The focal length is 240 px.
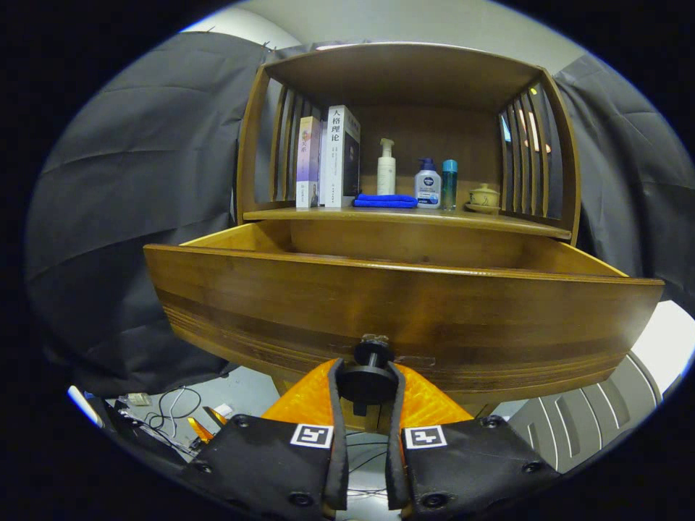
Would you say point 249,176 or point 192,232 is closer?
point 249,176

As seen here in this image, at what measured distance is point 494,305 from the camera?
0.407ft

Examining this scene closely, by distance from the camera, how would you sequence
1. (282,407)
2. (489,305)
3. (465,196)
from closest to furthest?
1. (282,407)
2. (489,305)
3. (465,196)

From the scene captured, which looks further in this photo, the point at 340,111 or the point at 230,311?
the point at 340,111

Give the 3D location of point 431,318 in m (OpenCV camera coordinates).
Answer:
(0.052, 0.041, 0.137)

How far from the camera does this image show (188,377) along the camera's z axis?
30.34 inches

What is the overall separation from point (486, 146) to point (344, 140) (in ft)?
1.330

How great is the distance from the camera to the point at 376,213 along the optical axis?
0.320 meters

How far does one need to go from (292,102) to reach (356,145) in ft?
0.699

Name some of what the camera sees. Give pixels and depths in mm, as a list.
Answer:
- cabinet (410, 130): 557 mm
- white pump bottle (386, 167): 512 mm
- small lidded cup (484, 198): 466 mm
- countertop (410, 214): 310 mm
- drawer (402, 318): 142 mm
- slim teal bottle (449, 183): 488 mm

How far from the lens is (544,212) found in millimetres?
312

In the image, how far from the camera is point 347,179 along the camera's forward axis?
0.487 meters

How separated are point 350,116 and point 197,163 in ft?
2.118

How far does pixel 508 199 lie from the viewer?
0.493 meters

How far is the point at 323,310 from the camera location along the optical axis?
0.504 feet

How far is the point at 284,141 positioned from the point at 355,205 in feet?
0.789

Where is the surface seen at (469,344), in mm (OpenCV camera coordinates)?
(83, 66, 137)

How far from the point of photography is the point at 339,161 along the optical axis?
1.452ft
